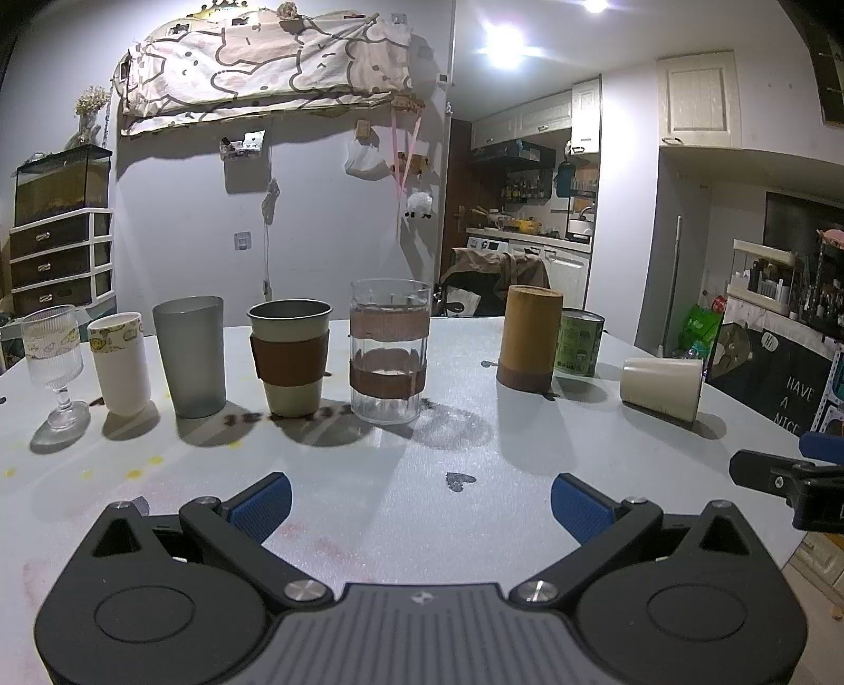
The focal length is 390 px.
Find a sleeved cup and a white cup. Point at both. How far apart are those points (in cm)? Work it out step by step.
Sleeved cup: pixel (289, 363), depth: about 33.8 cm
White cup: pixel (121, 363), depth: about 30.2 cm
Difference in the image plane: about 17.6 cm
Depth difference = 33.8 - 30.2 = 3.6 cm
Straight-line distance = sqrt(difference in the image plane^2 + depth difference^2) = sqrt(17.6^2 + 3.6^2) = 18.0 cm
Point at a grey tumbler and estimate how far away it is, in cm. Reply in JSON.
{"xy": [192, 356], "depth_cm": 32.3}
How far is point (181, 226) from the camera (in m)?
0.98
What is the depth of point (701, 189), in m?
1.45
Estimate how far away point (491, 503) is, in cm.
27.0
